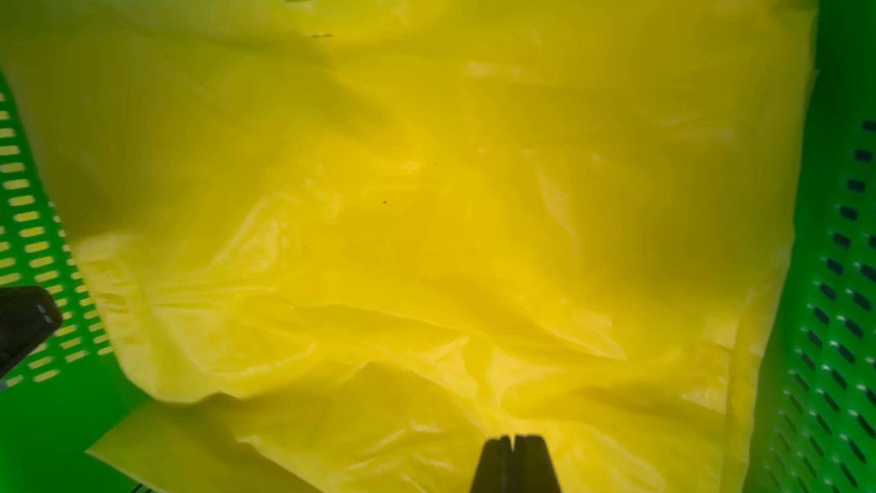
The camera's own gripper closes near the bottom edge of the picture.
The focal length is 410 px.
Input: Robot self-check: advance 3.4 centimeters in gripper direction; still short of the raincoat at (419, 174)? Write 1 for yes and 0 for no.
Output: 1
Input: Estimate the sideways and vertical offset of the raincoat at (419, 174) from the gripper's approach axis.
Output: left by 2.7 centimeters; up by 4.5 centimeters
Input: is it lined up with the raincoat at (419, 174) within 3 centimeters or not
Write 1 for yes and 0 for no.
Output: 0
